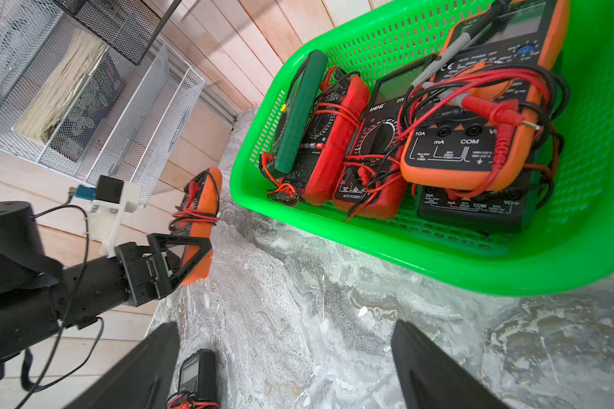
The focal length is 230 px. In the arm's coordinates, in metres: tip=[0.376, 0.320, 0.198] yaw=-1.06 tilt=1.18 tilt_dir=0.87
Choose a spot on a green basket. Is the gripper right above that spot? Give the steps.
Green basket: pixel (561, 269)
Spot straight below the gripper: (418, 356)
Offset right in the picture ≈ 0.100 m
Offset up in the picture ≈ 0.029 m
Picture right, in the arm's axes = (cos(yaw), sin(yaw)) = (cos(-1.06), sin(-1.06)) = (0.489, -0.872)
Picture up, in the arm's axes = (-sin(yaw), cos(yaw)) = (0.872, 0.489)
Move = offset right * picture right + offset up * picture up = 0.100 * (0.489, -0.872) + 0.029 * (0.872, 0.489) = (0.074, -0.073) m
Target = tip + move = (0.376, 0.320) + (0.074, -0.073) = (0.450, 0.247) m
Distance to move = sqrt(0.074^2 + (-0.073)^2) = 0.104 m
Lined up (within 0.02 m)? 0.104 >= 0.02, so no
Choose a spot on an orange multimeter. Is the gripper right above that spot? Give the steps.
Orange multimeter: pixel (449, 149)
Spot straight below the gripper: (418, 356)
Offset right in the picture ≈ 0.081 m
Offset up in the picture ≈ 0.122 m
Picture right, in the arm's axes = (cos(yaw), sin(yaw)) = (cos(-1.06), sin(-1.06)) = (0.489, -0.872)
Picture up, in the arm's axes = (-sin(yaw), cos(yaw)) = (0.872, 0.489)
Move = offset right * picture right + offset up * picture up = 0.081 * (0.489, -0.872) + 0.122 * (0.872, 0.489) = (0.146, -0.011) m
Target = tip + move = (0.376, 0.320) + (0.146, -0.011) = (0.522, 0.309) m
Distance to move = sqrt(0.146^2 + (-0.011)^2) = 0.146 m
Lined up (within 0.02 m)? 0.146 >= 0.02, so no
